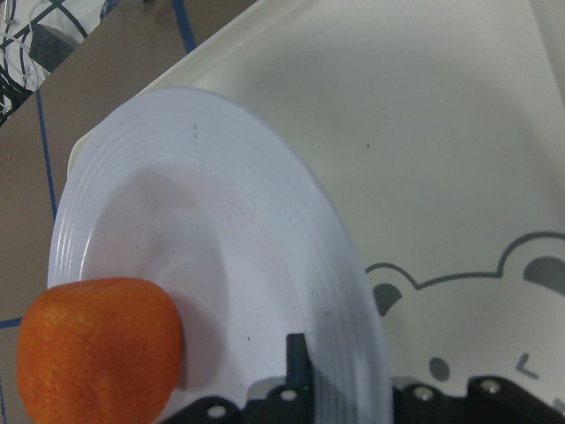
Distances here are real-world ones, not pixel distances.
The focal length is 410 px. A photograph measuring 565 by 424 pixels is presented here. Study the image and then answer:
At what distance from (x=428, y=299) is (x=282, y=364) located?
0.286 ft

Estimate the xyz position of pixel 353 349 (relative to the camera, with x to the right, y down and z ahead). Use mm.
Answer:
(19, 38, 114)

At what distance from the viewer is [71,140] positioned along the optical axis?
1.300 ft

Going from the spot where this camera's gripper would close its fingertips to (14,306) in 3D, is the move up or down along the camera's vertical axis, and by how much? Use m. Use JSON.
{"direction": "down", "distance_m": 0.058}

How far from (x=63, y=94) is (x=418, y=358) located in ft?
1.306

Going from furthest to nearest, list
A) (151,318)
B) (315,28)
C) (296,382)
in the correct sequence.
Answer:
1. (315,28)
2. (151,318)
3. (296,382)

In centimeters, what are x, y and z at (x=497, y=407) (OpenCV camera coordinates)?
(5.3, 4.9, 10.2)

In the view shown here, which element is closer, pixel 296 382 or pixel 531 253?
pixel 296 382

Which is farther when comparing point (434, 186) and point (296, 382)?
point (434, 186)

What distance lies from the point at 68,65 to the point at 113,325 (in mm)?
326

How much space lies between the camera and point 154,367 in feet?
0.584

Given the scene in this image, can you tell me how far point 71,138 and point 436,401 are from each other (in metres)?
0.398

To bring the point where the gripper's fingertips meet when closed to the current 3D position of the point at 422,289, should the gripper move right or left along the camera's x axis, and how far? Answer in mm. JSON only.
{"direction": "right", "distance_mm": 52}

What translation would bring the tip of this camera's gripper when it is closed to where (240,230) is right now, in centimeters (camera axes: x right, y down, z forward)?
(-3.0, -5.0, 0.9)

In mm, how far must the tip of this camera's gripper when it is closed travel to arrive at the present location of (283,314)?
22

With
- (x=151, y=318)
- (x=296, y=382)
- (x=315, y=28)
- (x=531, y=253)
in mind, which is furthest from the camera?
(x=315, y=28)

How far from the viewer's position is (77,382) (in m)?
0.159

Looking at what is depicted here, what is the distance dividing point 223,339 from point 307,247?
0.089 meters

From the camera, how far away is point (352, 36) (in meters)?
0.209

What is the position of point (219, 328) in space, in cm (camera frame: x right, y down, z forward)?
(-3.0, 5.4, 19.1)

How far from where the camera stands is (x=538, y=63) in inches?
6.31

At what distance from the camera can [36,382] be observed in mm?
161

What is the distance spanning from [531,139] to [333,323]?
0.369 ft

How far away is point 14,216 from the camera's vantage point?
0.489 meters

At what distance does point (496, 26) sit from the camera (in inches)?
6.64

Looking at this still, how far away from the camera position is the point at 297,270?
0.126 m

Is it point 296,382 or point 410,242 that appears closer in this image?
point 296,382
